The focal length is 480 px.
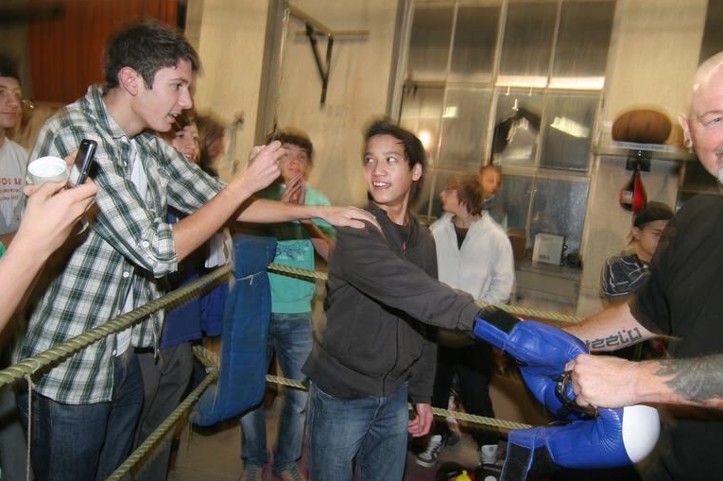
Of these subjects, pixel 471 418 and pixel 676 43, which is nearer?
pixel 471 418

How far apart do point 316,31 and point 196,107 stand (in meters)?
1.70

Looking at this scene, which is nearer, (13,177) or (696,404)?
(696,404)

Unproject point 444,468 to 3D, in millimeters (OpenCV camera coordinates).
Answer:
(553, 1499, 3209)

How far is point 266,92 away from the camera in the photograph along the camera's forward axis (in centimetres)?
576

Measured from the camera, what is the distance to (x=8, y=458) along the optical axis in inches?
92.3

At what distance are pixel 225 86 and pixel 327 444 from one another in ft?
16.1

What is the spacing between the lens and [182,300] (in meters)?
2.30

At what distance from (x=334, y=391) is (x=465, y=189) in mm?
2268

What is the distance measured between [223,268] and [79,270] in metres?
0.99

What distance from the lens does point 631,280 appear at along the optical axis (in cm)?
291

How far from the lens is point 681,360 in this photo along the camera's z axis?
113 centimetres

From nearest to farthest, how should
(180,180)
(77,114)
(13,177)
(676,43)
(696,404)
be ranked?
(696,404)
(77,114)
(180,180)
(13,177)
(676,43)

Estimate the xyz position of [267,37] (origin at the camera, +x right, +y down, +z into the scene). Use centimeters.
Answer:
(-112, -244, 565)

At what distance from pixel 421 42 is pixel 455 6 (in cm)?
56

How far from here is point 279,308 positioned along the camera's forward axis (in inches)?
119

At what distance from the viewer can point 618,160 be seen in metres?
4.64

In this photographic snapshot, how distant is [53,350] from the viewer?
1.42 meters

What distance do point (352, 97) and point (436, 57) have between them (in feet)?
3.60

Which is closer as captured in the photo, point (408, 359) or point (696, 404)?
point (696, 404)

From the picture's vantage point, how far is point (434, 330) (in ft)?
6.83

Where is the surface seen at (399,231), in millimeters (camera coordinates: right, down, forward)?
(153, -40, 1908)

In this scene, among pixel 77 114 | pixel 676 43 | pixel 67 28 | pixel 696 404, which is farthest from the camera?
pixel 67 28
